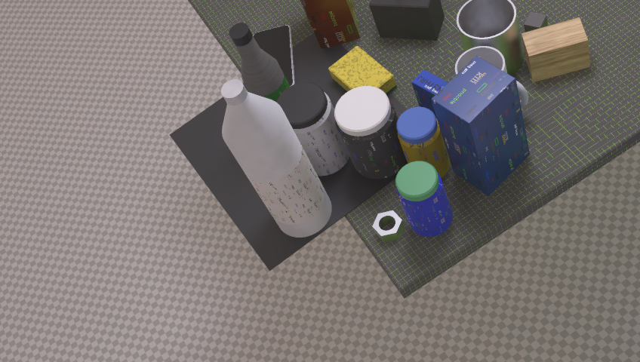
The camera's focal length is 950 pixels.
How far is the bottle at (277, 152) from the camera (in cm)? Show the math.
Actual size ~ 8.6 cm
Opposite edges: (245, 173), (298, 139)
Size in the image = sqrt((298 - 245)**2 + (173 - 139)**2) = 63 px
Depth = focal length * actual size / size in the image = 950 * 8.6 / 63 = 129.7 cm
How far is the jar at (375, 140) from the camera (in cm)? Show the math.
Actual size ~ 14.4 cm
Opposite edges: (352, 89), (391, 175)
Size in the image = sqrt((391 - 352)**2 + (175 - 89)**2) = 94 px
Depth = focal length * actual size / size in the image = 950 * 14.4 / 94 = 145.5 cm
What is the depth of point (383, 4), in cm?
152.3
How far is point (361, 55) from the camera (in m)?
1.54
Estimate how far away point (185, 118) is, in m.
2.59
